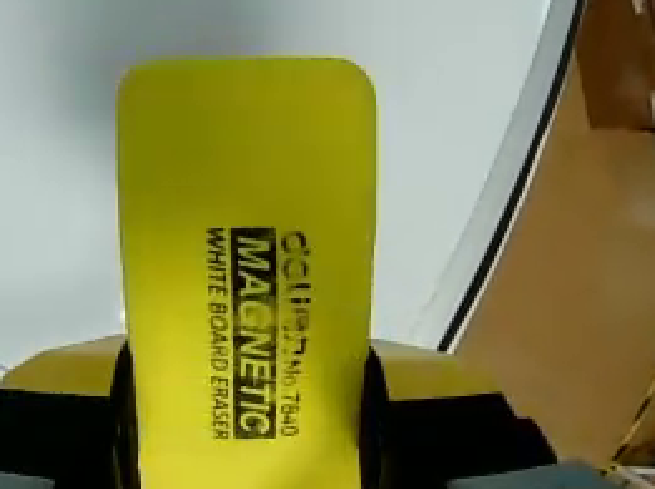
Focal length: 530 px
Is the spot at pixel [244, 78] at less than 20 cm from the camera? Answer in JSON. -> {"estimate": true}
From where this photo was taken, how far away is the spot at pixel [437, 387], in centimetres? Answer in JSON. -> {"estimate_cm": 9.2}
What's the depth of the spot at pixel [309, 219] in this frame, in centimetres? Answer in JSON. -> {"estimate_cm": 9.1}
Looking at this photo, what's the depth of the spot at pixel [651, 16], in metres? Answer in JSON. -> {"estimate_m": 0.975}
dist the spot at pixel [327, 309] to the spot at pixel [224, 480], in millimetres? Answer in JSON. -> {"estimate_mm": 41}
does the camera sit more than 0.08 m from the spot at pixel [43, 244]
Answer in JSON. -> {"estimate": true}
